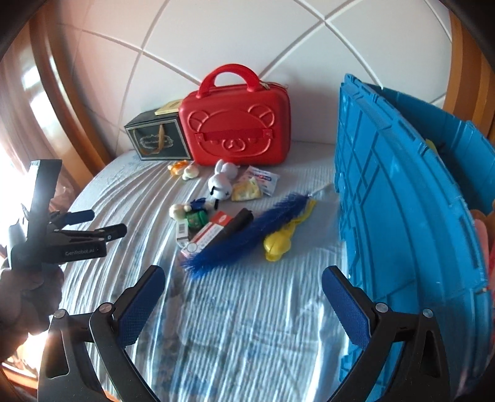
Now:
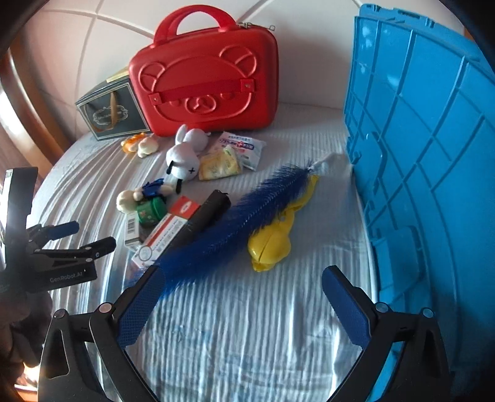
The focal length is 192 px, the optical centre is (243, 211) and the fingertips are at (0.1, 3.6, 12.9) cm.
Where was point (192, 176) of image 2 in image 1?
[226, 197]
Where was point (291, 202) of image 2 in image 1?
[294, 218]
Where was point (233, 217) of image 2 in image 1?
[254, 226]
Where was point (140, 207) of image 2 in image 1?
[189, 216]
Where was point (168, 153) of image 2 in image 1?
[209, 179]
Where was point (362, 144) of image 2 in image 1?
[339, 180]
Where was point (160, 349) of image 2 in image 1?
[194, 315]
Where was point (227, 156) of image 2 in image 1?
[252, 185]
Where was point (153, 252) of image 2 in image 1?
[198, 247]
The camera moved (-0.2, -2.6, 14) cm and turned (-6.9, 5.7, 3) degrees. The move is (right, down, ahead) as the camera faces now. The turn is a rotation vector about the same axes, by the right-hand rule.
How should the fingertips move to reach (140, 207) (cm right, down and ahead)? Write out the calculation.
In image 1: (189, 216)
Lens distortion: too large to triangulate
Estimated depth: about 27.9 cm
Right of the camera: about -16.7 cm
Down from the camera: about -0.7 cm
From the fingertips = (right, down, depth) - fingertips = (-16.7, -0.7, 27.9) - (0.1, 3.6, 12.9) = (-16.8, -4.3, 15.0) cm
Between the fingers? no
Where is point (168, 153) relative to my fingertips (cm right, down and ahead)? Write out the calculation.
In image 1: (209, 179)
Lens distortion: too large to triangulate
Estimated depth: about 31.0 cm
Right of the camera: about -13.4 cm
Down from the camera: about -10.3 cm
From the fingertips = (right, down, depth) - fingertips = (-13.4, -10.3, 31.0) - (0.1, 3.6, 12.9) = (-13.5, -13.9, 18.1) cm
Between the fingers? no
